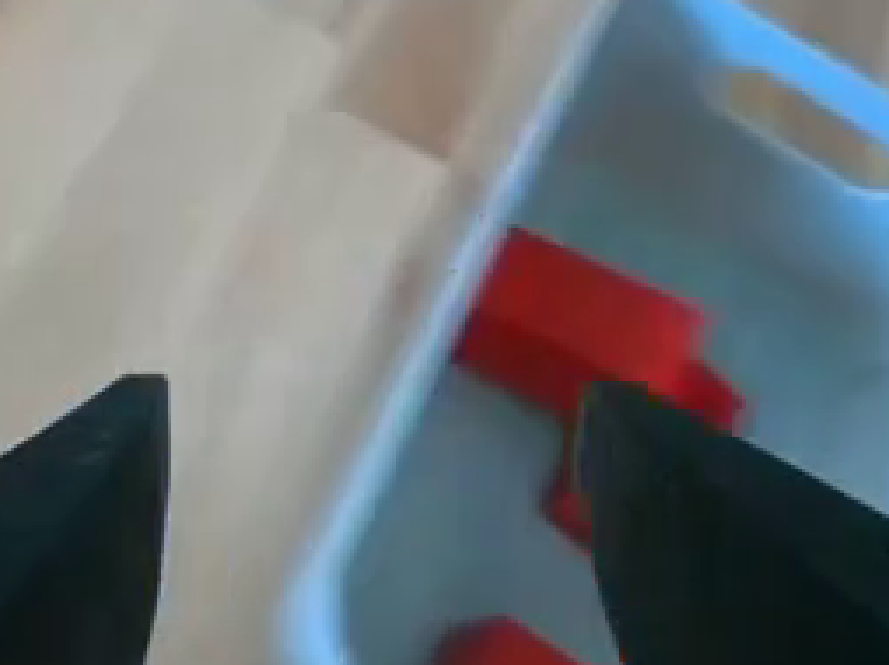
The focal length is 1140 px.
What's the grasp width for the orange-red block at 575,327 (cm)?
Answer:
5.3 cm.
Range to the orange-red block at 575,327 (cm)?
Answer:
28.5 cm.
